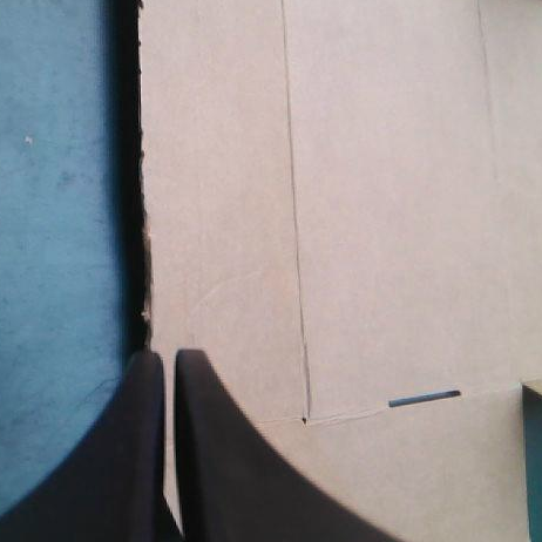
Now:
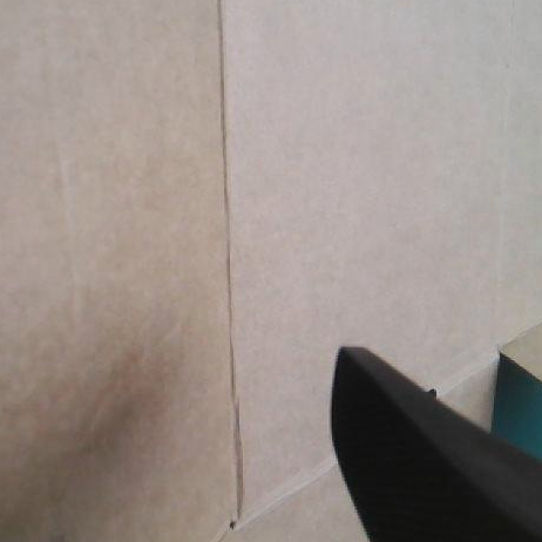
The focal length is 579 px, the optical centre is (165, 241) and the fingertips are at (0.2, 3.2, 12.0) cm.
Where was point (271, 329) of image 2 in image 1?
[326, 305]
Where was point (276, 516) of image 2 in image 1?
[335, 429]
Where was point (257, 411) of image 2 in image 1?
[320, 353]
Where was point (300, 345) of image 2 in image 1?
[347, 323]
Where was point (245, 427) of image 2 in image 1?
[312, 361]
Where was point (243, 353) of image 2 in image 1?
[309, 315]
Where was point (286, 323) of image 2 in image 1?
[335, 305]
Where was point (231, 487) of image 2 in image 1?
[303, 396]
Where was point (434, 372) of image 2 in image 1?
[458, 379]
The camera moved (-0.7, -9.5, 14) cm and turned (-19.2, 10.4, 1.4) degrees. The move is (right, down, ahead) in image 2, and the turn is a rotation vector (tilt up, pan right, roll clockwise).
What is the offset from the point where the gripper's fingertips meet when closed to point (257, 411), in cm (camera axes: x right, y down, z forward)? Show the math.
In image 1: (320, 353)
Lens distortion: small
Without the rotation = (320, 353) rotated by (19.2, -10.4, -1.4) degrees = (210, 154)
Parallax in y = 154 − 411 = -257 px
Pixels from centre = 154 − 241 = -87 px
Depth = (focal length × move down − pixels from centre × move ahead) / parallax = (579 × (-9.5) − (-87) × 14) / (-257) = (-5500.5 − (-1218)) / (-257) = -4282.5 / (-257) = 16.7 cm
Right of the camera = (x − centre x) × depth / focal length = (257 − 165) × 16.7 / 579 = 2.7 cm
Down from the camera = (y − centre y) × depth / focal length = (411 − 241) × 16.7 / 579 = 4.9 cm
From the fingertips = (right, down, depth) − fingertips = (2.7, 4.9, 16.7) − (0.2, 3.2, 12.0) = (2.5, 1.7, 4.7) cm
Between the fingers? no
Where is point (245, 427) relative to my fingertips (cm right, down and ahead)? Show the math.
In image 1: (312, 361)
Lens distortion: small
Without the rotation = (312, 361) rotated by (19.2, -10.4, -1.4) degrees = (202, 162)
Parallax in y = 162 − 427 = -265 px
Pixels from centre = 162 − 241 = -79 px
Depth = (focal length × move down − pixels from centre × move ahead) / parallax = (579 × (-9.5) − (-79) × 14) / (-265) = (-5500.5 − (-1106)) / (-265) = -4394.5 / (-265) = 16.6 cm
Right of the camera = (x − centre x) × depth / focal length = (245 − 165) × 16.6 / 579 = 2.3 cm
Down from the camera = (y − centre y) × depth / focal length = (427 − 241) × 16.6 / 579 = 5.3 cm
From the fingertips = (right, down, depth) − fingertips = (2.3, 5.3, 16.6) − (0.2, 3.2, 12.0) = (2.1, 2.1, 4.6) cm
Between the fingers? no
